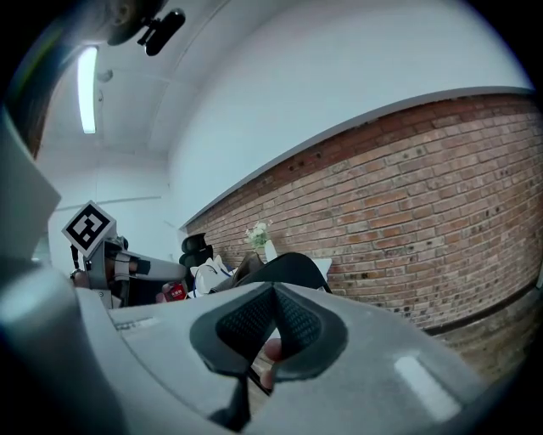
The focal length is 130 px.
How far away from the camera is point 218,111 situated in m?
0.974

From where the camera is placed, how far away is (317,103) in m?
0.514

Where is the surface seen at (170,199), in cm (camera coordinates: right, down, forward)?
(-199.3, -36.6, 210.9)

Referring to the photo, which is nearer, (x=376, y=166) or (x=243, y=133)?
(x=376, y=166)

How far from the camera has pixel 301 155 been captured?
75.5 centimetres

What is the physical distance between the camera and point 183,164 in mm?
1558

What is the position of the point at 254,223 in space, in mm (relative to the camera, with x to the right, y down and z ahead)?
(-162, 42, 1066)

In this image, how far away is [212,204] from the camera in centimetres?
127.4

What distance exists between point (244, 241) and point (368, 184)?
1.045 metres

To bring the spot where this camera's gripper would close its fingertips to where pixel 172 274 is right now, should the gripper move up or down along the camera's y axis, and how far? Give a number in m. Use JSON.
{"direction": "down", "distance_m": 0.026}

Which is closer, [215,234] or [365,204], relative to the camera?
[365,204]

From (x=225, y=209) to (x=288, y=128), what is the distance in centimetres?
96.4

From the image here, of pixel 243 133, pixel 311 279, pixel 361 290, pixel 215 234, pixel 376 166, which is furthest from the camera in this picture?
pixel 215 234

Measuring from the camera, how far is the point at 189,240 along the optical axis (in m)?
1.073

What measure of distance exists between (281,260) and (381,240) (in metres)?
0.556

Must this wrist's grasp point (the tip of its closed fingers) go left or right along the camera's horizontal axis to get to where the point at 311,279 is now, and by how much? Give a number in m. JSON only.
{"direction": "right", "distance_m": 0.156}

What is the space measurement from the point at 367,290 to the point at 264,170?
39.92 inches

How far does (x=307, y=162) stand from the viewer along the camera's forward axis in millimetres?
742

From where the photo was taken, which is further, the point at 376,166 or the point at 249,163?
the point at 249,163

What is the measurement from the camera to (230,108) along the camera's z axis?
0.873 metres

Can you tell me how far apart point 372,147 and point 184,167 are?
207.8 centimetres

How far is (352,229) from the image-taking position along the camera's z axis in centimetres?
64.6

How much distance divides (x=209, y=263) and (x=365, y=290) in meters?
0.968

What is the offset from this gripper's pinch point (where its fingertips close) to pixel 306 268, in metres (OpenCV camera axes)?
(0.136, 0.141, 0.369)

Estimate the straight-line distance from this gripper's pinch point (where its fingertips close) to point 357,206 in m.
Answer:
0.693

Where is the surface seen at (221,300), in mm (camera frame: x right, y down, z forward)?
(-35, 55, 74)

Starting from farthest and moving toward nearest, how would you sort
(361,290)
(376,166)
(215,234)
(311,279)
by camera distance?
(215,234), (361,290), (376,166), (311,279)
